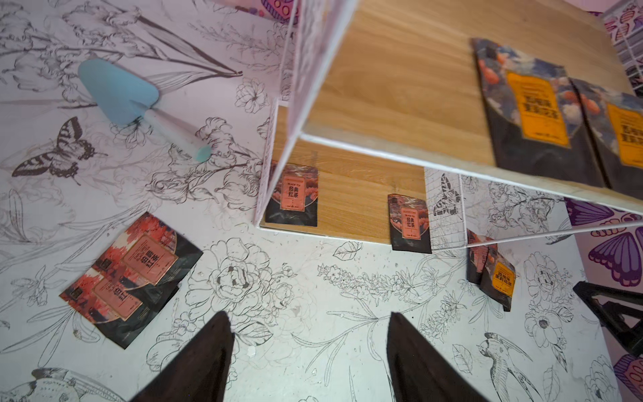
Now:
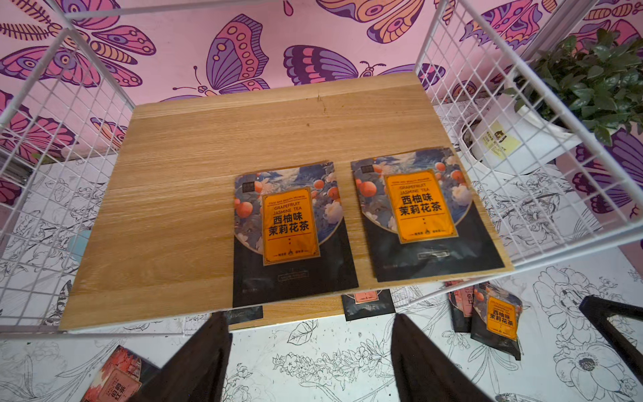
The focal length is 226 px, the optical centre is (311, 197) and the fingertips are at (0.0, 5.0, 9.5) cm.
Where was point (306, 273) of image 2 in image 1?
[560, 159]
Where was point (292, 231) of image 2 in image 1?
[545, 115]
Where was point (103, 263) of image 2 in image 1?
[344, 65]
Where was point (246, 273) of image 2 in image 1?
[503, 139]
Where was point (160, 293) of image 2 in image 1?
[420, 127]
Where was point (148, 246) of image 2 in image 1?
[394, 70]
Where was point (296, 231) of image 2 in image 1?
[549, 117]
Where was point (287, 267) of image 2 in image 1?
[544, 147]
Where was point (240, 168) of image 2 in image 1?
[470, 30]
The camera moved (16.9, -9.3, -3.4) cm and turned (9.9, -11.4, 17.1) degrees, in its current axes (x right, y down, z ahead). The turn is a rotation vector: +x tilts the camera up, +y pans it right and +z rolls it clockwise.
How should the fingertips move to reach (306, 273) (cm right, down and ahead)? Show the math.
Match in image 1: (560, 159)
Lens distortion: small
With the camera's turn undone = (560, 159) rotated by (-9.9, 11.4, -17.1) degrees = (646, 97)
Shift in x = 646 − 306 = 340 px
Pixels from centre = 646 − 311 = 335 px
Depth = (focal length × move right − pixels from centre × move ahead) ÷ shift = (226 × 16.9 − 335 × (-3.4)) ÷ 340 = (3819.4 − (-1139)) ÷ 340 = 4958.4 ÷ 340 = 14.6 cm
Right of the camera ≈ -0.3 cm
Down from the camera ≈ 4.6 cm
Offset = (right, down, depth) − fingertips = (-0.3, 4.6, 14.6) − (0.0, 5.0, 9.5) = (-0.3, -0.4, 5.1) cm
Between the fingers? no
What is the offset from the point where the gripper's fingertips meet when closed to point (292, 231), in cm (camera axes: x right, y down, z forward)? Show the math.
Match in image 1: (545, 115)
Lens distortion: small
With the camera's turn undone = (545, 115) rotated by (-9.9, 11.4, -17.1) degrees = (596, 61)
Shift in x = 596 − 292 = 304 px
Pixels from centre = 596 − 311 = 285 px
Depth = (focal length × move right − pixels from centre × move ahead) ÷ shift = (226 × 16.9 − 285 × (-3.4)) ÷ 304 = (3819.4 − (-969)) ÷ 304 = 4788.4 ÷ 304 = 15.8 cm
Right of the camera ≈ -1.3 cm
Down from the camera ≈ 2.2 cm
Offset = (right, down, depth) − fingertips = (-1.3, 2.2, 15.8) − (0.0, 5.0, 9.5) = (-1.3, -2.8, 6.3) cm
Between the fingers? no
